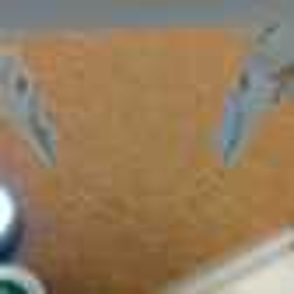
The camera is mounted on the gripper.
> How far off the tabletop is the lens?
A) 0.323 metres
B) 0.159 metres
A)
